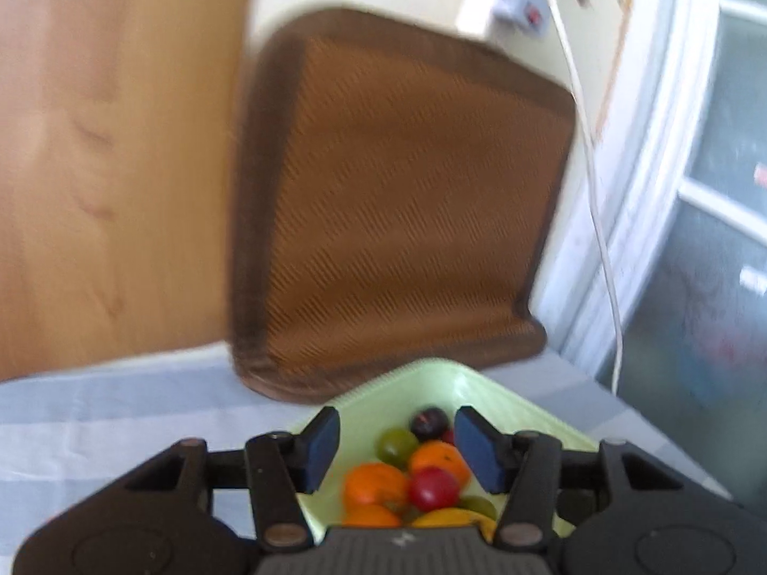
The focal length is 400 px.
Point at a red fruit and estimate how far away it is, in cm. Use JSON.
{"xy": [432, 486], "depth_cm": 20.0}
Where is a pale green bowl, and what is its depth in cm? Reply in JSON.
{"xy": [445, 378], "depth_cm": 29.2}
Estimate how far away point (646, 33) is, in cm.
34.8
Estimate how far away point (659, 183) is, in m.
0.398
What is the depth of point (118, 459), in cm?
20.6
